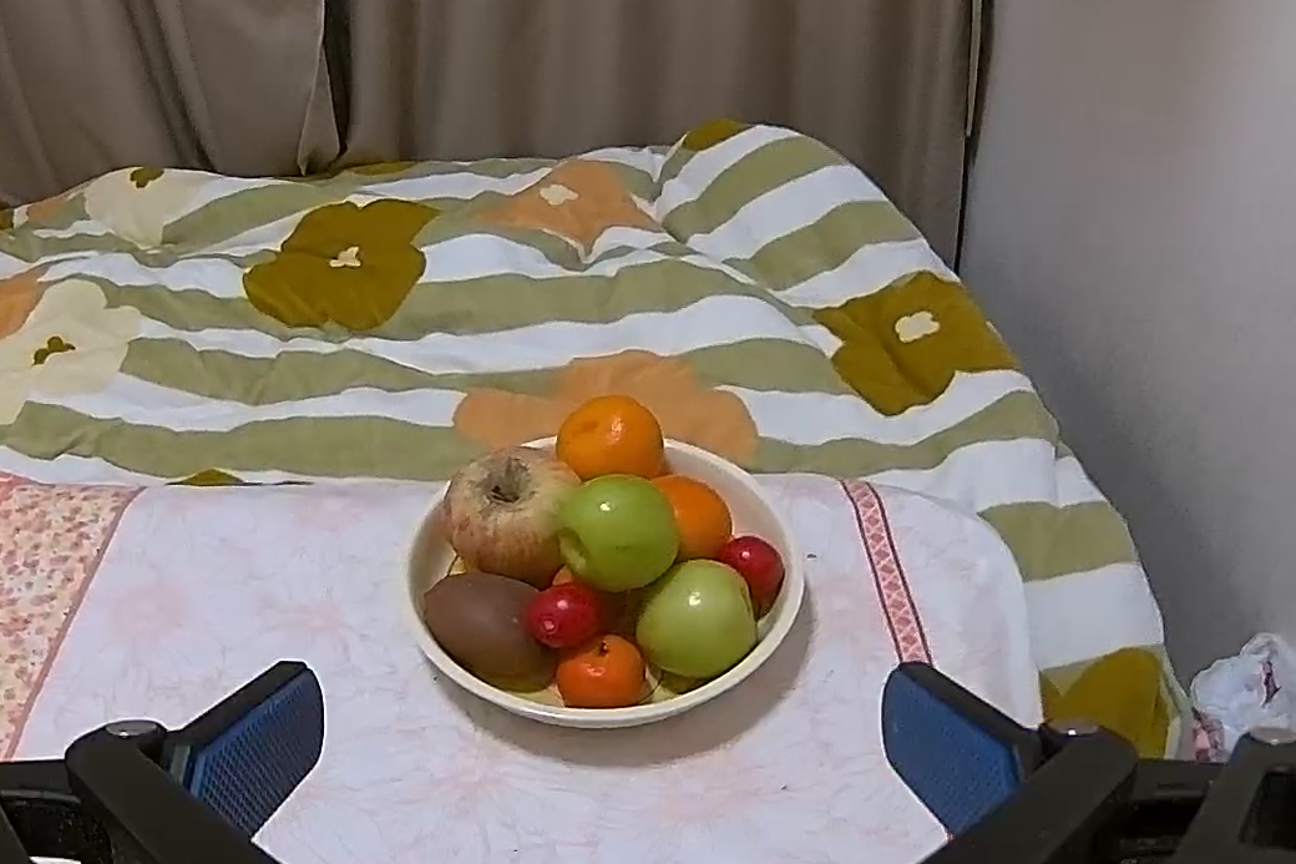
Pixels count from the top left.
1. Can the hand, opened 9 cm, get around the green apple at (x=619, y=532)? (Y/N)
Y.
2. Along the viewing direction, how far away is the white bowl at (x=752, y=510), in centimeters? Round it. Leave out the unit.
49
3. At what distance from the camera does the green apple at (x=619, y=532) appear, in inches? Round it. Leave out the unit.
16
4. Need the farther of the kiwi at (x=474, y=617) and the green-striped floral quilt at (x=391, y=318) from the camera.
green-striped floral quilt
